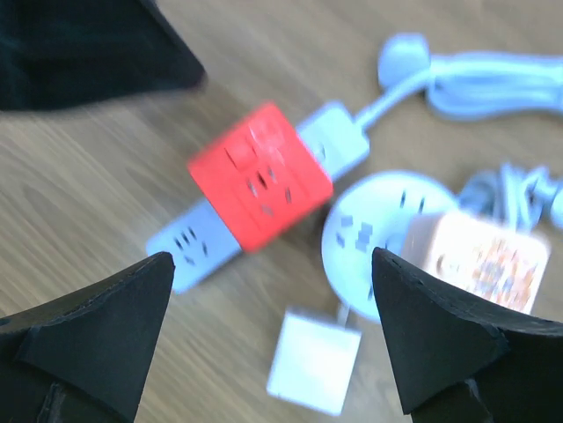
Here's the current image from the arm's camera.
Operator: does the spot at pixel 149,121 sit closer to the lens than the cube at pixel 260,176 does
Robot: No
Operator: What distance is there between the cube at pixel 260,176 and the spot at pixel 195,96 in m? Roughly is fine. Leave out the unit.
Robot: 0.13
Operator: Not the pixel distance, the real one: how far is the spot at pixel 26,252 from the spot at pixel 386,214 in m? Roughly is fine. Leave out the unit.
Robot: 0.28
